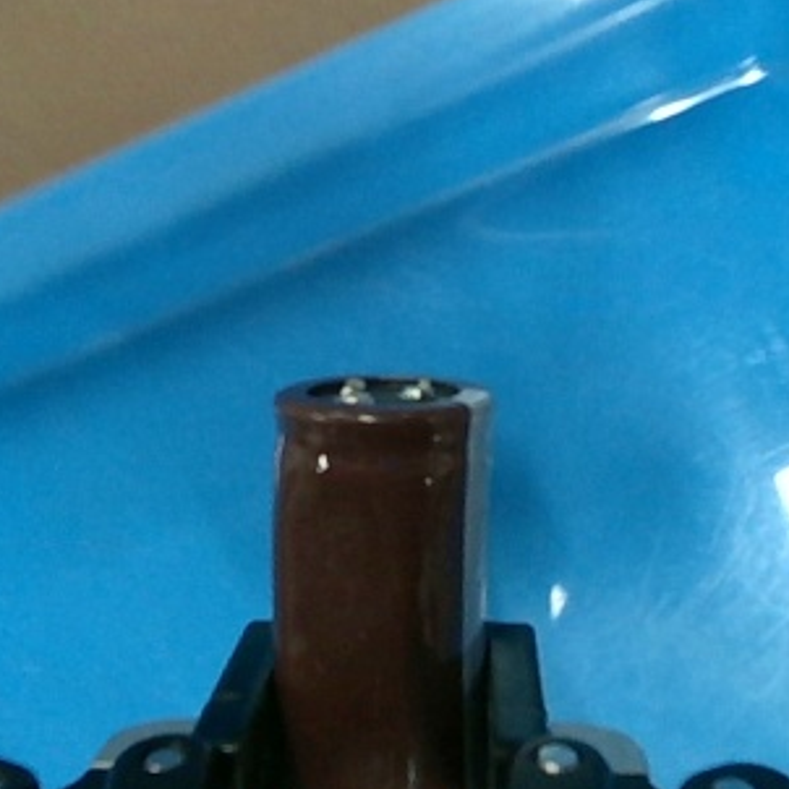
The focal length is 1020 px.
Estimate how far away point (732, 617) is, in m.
0.18
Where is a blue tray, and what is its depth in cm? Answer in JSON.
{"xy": [740, 181], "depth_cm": 17.2}
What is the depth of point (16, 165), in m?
0.19
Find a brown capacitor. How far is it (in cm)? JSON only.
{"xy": [380, 505], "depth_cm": 12.4}
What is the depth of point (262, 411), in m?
0.19
